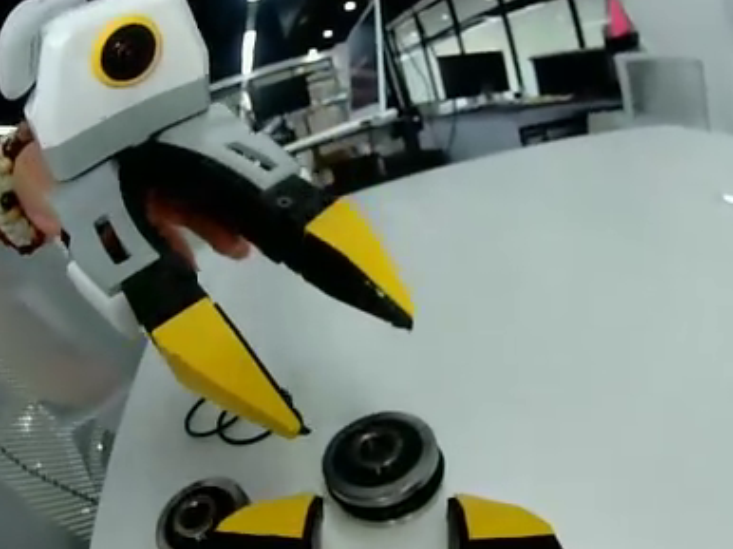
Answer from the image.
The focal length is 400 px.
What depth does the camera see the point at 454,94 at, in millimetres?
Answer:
Around 2501 mm.
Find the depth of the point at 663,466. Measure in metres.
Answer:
Around 0.101 m.
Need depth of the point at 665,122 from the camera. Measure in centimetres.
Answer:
Around 127.6 cm.
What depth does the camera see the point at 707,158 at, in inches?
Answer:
Around 17.3 in.
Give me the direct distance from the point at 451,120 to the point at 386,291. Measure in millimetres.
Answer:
Around 2533 mm.
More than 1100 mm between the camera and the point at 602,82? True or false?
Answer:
True.
